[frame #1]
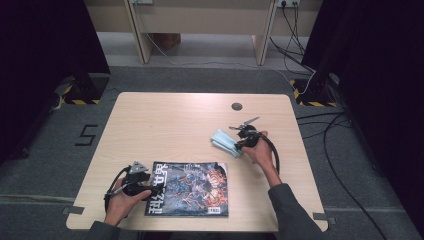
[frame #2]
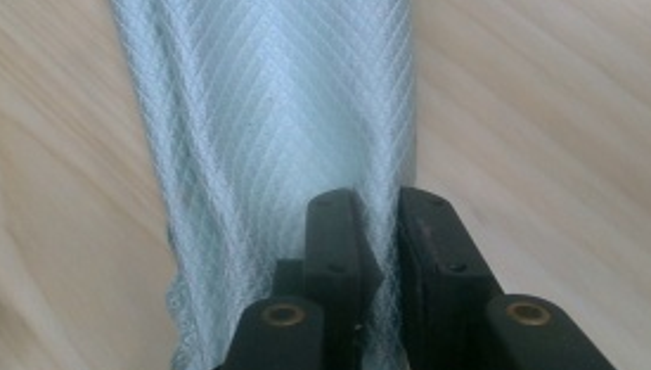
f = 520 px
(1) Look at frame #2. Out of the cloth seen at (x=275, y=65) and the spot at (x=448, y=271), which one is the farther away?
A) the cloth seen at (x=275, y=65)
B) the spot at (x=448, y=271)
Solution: A)
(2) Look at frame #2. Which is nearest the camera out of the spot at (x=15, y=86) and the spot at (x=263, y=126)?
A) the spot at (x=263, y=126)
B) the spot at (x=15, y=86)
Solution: A)
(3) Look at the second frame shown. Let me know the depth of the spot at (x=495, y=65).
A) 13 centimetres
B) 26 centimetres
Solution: A)
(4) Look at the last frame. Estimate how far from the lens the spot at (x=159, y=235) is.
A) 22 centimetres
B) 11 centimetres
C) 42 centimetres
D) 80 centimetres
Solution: B)
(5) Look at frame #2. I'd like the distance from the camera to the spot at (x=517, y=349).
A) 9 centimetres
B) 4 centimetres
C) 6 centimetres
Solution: C)
